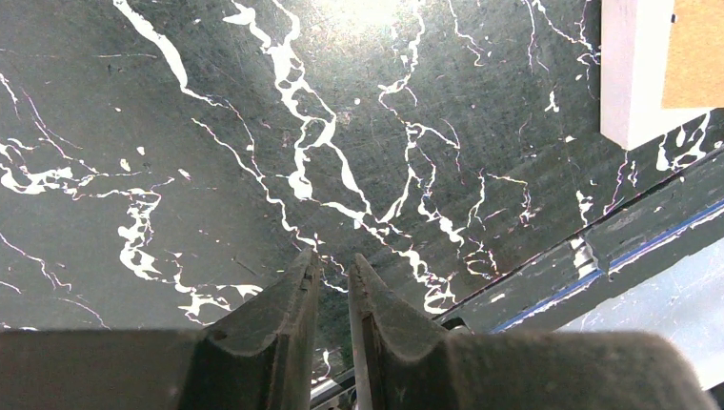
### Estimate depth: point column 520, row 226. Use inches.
12.4in

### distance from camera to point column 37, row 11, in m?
0.153m

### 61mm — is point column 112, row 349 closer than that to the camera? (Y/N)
Y

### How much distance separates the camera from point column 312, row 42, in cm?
19.3cm

